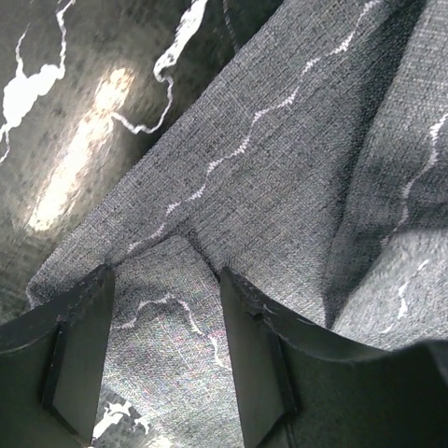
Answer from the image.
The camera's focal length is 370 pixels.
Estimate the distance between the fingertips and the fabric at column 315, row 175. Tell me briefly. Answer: Distance from the fingertips to the fabric: 6.8 centimetres.
